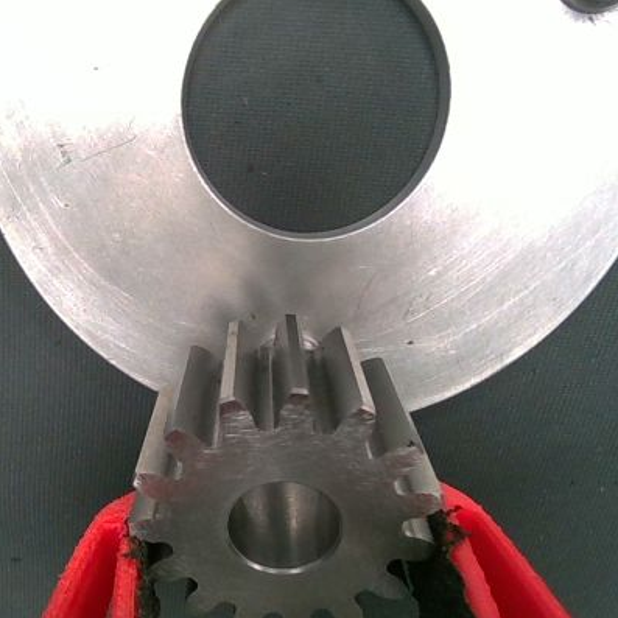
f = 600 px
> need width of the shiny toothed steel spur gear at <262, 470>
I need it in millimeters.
Around 39 millimeters, I'd say.
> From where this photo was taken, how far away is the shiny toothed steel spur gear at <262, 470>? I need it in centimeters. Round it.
Depth: 7 centimeters.
